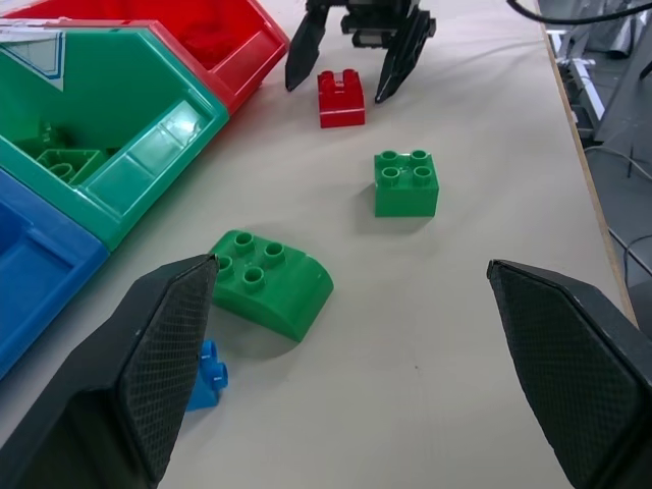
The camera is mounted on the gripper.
Camera-wise, the surface at (56,165) or the surface at (208,193), which is closer? surface at (56,165)
distance from camera to the surface at (219,116) in inches? Round it. Number only. 9
In the actual world, the surface at (219,116) is how far from the surface at (208,193) in inches? Round it. Number only. 2
How much distance separates the camera from the surface at (504,326) in inches? Round it. Number only. 4
What's the range from the camera to the surface at (53,301) in inches? Round it. Number only. 6
Which object lies further away from the lens, the surface at (285,377) or the surface at (438,162)? surface at (438,162)
What's the length of the vector from the surface at (504,326) to the surface at (285,377) in inches? Round it. Number only. 3
